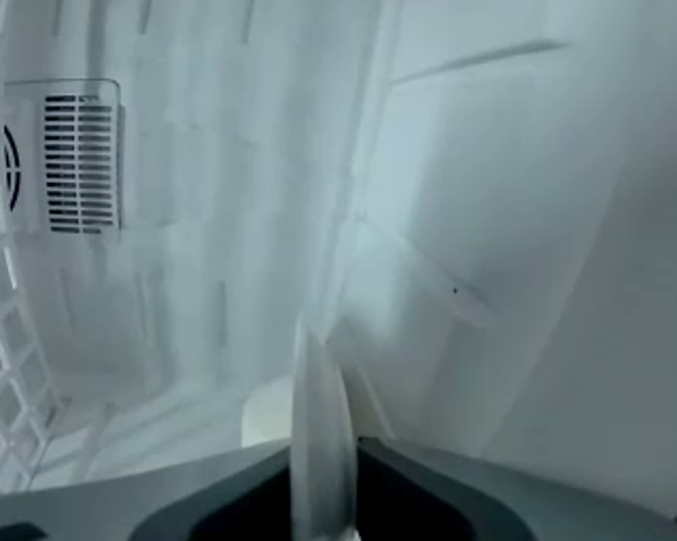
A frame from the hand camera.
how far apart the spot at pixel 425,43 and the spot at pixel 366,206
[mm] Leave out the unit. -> 85
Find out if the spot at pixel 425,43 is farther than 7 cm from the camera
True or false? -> true
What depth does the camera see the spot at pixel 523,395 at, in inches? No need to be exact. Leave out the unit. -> 3
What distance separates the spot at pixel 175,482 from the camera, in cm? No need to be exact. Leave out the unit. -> 7
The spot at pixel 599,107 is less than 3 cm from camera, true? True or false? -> false
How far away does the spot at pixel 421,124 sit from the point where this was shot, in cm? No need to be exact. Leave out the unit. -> 12
